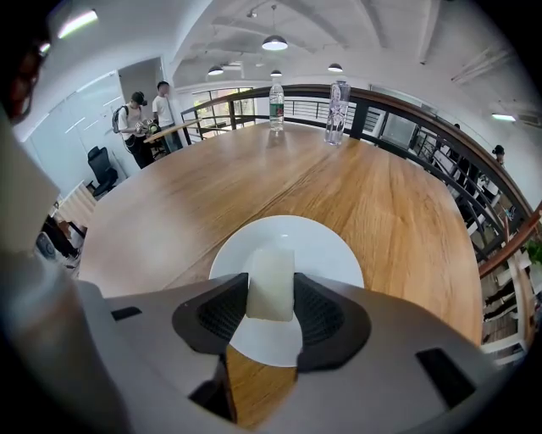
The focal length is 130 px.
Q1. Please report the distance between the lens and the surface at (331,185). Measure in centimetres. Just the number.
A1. 22.5

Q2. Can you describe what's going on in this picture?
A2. A gripper holds a small pale block-shaped object over a white plate on a wooden table, with two bottles near the railing and people standing in the background.

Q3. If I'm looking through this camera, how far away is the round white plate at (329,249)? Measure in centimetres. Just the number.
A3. 13.5

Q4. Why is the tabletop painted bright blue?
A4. The tabletop isn't blue; it has a brown wood finish.

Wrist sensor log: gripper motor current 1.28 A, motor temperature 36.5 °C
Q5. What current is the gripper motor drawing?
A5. The gripper motor is drawing 1.28 A.

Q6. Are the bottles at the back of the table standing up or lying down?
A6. Standing upright

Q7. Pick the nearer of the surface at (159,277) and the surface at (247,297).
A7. surface at (247,297)

